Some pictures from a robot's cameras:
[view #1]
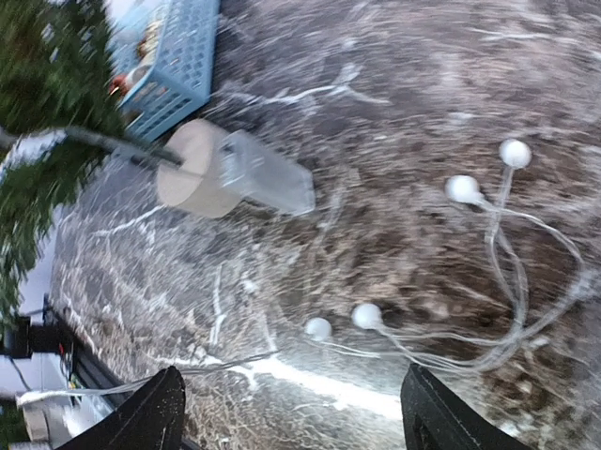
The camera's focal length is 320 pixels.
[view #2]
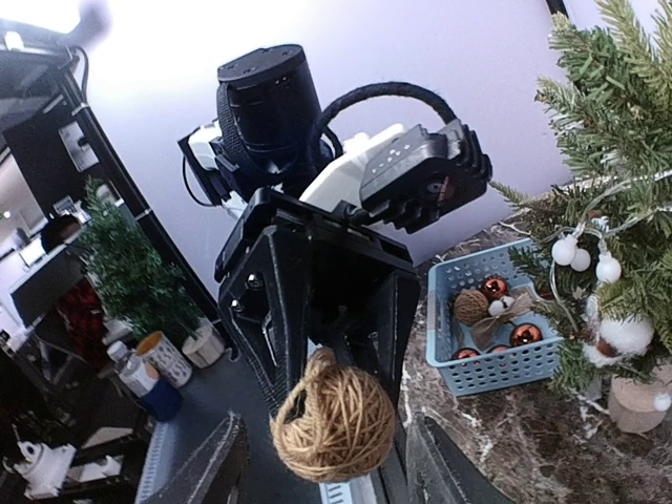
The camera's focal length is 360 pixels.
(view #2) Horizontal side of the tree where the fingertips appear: left
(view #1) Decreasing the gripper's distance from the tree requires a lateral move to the left.
